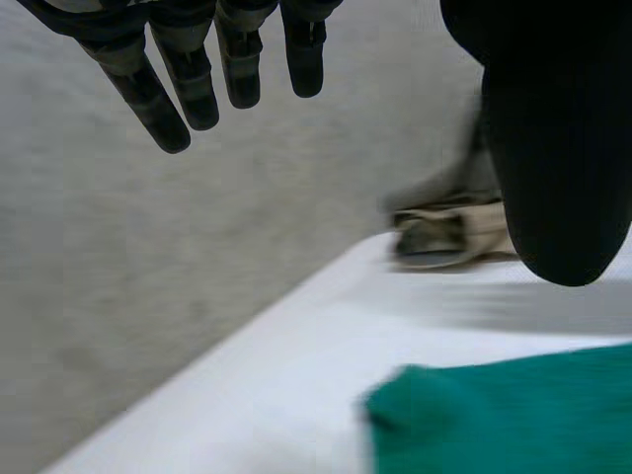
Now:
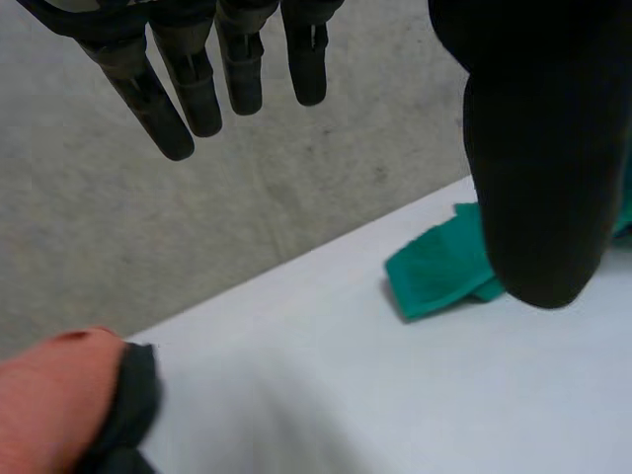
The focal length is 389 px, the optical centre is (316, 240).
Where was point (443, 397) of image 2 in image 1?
out of view
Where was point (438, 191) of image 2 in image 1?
[268, 310]
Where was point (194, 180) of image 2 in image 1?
out of view
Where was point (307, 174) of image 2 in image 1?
[108, 328]
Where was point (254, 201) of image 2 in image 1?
[37, 377]
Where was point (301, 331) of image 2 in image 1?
out of view
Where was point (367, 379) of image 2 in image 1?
out of view
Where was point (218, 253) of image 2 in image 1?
out of view
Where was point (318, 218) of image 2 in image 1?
[129, 374]
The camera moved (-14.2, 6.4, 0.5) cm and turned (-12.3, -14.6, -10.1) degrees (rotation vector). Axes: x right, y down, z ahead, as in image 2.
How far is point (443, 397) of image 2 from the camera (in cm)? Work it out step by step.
Same point in image 1: out of view, so can't triangulate
Estimated depth ≈ 25.8 cm
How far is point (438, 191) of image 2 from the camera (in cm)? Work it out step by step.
Same point in image 1: (268, 310)
Lens distortion: small
With the camera's turn undone = (268, 310) rotated by (12.3, 14.6, 10.1) degrees = (363, 225)
Disparity in x = 363 - 438 = -75 px
Pixels from centre = 363 - 316 = 47 px
Depth = (focal length × move right - pixels from centre × move ahead) / disparity = (389 × (-14.2) - 47 × 0.5) / (-75) = (-5523.8 - 23.5) / (-75) = -5547.3 / (-75) = 74.0 cm
